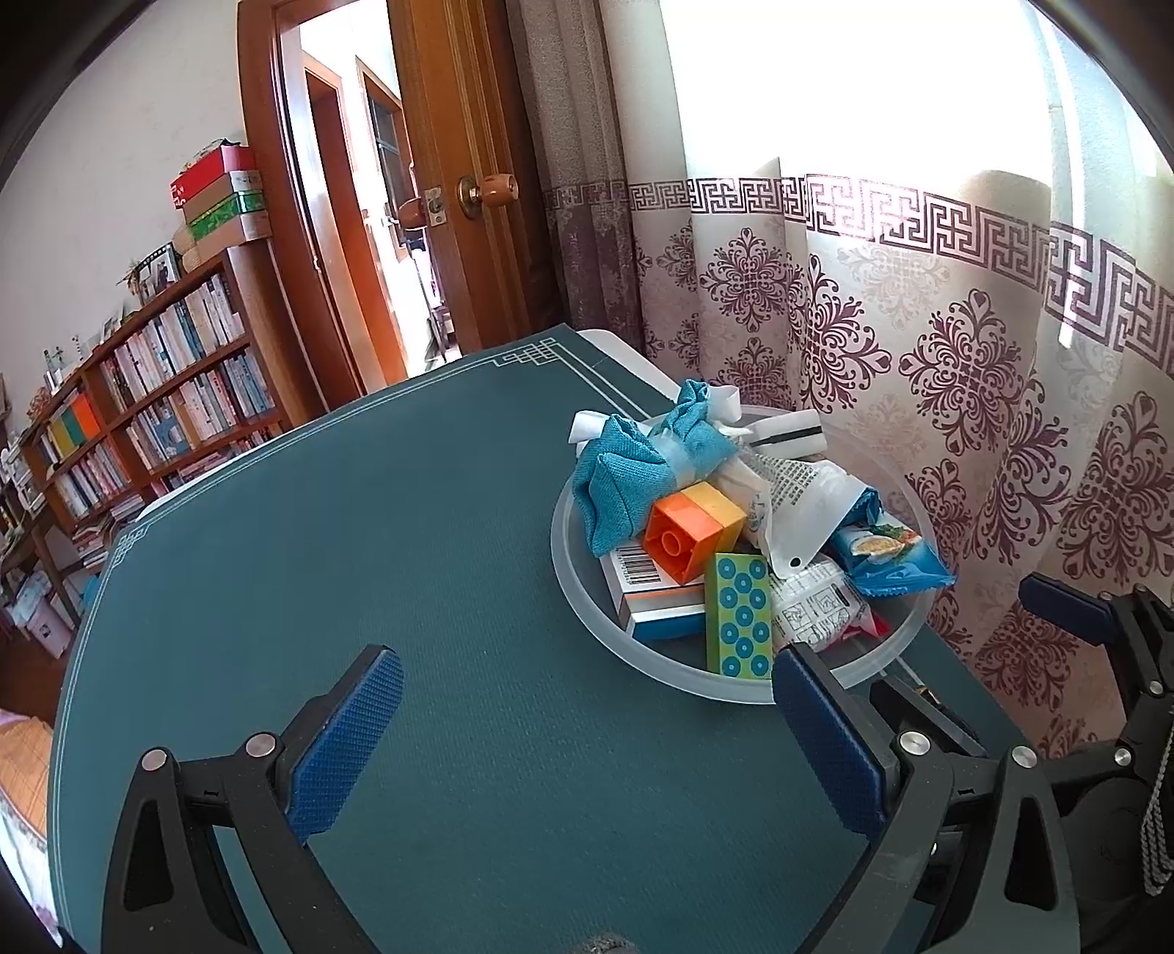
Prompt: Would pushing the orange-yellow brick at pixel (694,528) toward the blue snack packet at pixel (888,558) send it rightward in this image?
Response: yes

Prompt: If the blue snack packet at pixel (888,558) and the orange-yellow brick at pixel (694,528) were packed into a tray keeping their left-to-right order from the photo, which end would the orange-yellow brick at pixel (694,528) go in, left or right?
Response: left

